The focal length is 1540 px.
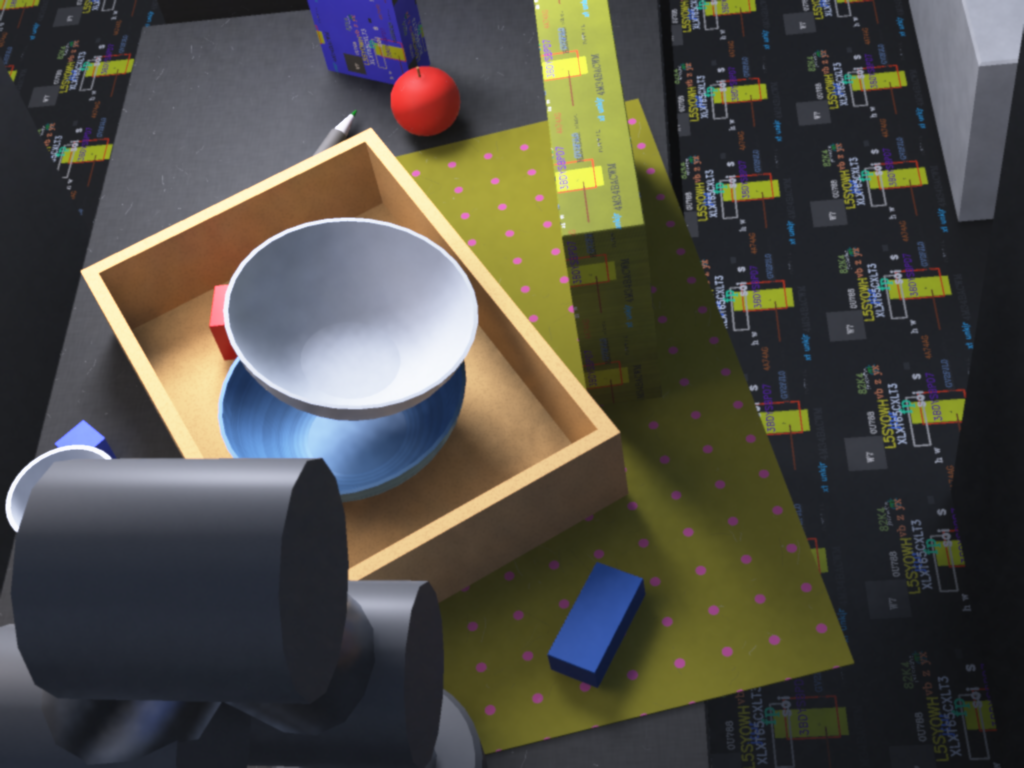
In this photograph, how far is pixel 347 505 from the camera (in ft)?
3.697

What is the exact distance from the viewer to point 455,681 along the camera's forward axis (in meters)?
1.031

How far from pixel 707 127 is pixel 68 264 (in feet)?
4.301

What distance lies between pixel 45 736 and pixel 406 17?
0.825 meters

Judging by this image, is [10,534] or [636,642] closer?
[636,642]

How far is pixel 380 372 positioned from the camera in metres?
1.133

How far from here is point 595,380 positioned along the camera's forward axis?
113.1 centimetres

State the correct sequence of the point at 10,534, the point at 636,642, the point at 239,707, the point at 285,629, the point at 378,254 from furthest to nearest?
the point at 10,534, the point at 378,254, the point at 636,642, the point at 239,707, the point at 285,629

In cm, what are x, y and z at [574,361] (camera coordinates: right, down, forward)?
(4.8, -1.7, 118.5)

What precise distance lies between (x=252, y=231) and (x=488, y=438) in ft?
0.917

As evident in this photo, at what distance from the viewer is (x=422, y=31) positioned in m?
1.393

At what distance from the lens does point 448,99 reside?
4.364ft

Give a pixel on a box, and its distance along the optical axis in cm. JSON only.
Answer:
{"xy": [598, 201], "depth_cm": 102.4}

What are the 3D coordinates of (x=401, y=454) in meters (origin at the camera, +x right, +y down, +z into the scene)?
(-0.082, 0.052, 1.143)

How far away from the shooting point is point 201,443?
1.181 metres

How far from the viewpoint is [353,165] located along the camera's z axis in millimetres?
1270

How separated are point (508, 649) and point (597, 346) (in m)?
0.224

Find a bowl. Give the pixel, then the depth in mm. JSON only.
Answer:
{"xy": [350, 317], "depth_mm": 1162}

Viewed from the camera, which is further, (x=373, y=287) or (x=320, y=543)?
(x=373, y=287)
